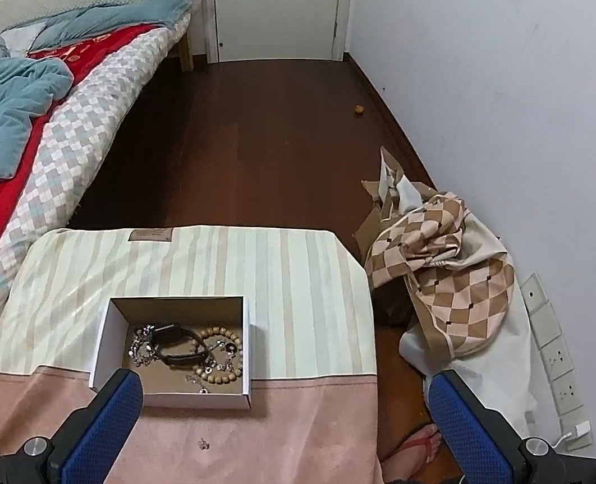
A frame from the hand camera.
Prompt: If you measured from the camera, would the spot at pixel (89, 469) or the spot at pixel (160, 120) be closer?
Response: The spot at pixel (89, 469)

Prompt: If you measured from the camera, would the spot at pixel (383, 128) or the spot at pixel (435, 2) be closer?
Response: The spot at pixel (435, 2)

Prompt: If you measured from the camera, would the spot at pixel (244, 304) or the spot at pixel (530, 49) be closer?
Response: The spot at pixel (244, 304)

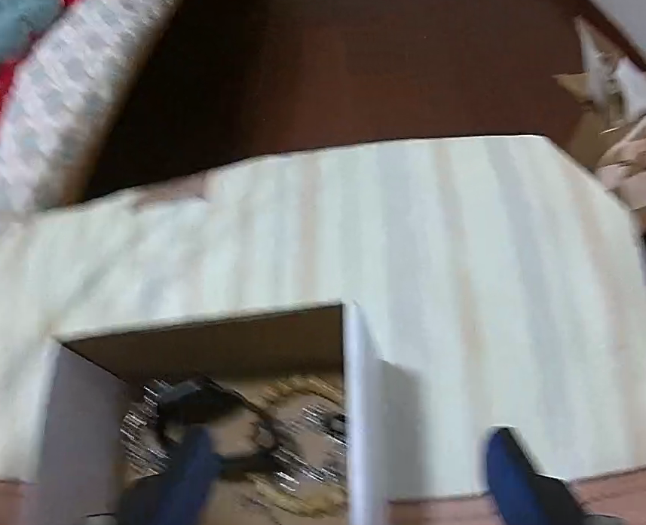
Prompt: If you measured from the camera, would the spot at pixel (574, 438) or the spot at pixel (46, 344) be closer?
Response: The spot at pixel (574, 438)

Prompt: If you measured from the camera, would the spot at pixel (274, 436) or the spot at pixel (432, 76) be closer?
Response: The spot at pixel (274, 436)

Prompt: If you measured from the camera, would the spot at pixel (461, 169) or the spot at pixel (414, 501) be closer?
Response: The spot at pixel (414, 501)

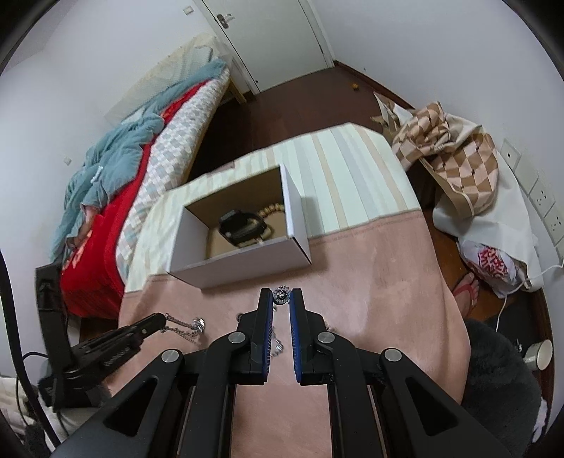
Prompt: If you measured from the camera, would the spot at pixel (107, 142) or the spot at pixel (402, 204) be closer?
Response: The spot at pixel (402, 204)

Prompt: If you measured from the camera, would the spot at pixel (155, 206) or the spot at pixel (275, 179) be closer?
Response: The spot at pixel (275, 179)

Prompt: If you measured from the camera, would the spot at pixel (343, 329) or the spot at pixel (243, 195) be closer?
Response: The spot at pixel (343, 329)

